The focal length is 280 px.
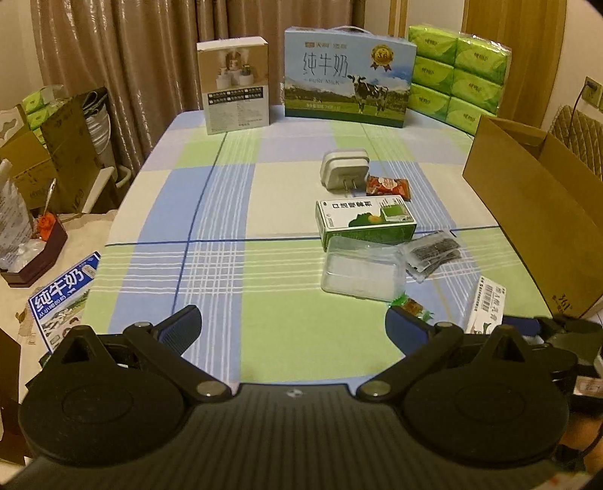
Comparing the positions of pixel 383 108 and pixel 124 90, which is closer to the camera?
pixel 383 108

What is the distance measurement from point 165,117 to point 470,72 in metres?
1.441

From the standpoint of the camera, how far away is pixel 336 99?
54.4 centimetres

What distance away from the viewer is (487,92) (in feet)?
1.577

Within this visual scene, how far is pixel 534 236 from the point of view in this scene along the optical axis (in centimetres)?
27.9

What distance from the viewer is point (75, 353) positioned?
66mm

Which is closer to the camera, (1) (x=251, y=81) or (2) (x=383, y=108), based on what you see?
(1) (x=251, y=81)

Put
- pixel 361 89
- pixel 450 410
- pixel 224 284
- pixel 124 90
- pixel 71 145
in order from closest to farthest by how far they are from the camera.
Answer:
pixel 450 410
pixel 224 284
pixel 361 89
pixel 71 145
pixel 124 90

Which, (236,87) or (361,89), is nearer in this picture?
(236,87)

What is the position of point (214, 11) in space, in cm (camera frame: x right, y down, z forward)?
(-37.4, -107.3, 95.5)

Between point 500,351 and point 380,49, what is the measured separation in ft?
1.874

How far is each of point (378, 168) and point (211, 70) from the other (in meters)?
0.348

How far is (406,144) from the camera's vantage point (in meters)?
0.513

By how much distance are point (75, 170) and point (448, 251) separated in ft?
3.971

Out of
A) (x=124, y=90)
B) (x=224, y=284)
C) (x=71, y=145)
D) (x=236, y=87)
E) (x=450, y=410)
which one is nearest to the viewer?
(x=450, y=410)

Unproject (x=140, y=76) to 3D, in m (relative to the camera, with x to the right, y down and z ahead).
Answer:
(-0.787, -0.839, 1.105)

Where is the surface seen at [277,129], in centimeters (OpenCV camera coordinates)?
(-3.4, -22.4, 54.0)

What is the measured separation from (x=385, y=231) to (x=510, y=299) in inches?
7.37

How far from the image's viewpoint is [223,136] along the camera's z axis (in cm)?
52.3

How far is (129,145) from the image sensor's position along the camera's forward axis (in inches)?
52.12

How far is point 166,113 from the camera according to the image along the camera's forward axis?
4.350 feet

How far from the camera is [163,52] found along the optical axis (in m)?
1.078

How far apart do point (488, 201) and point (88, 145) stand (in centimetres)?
140.4
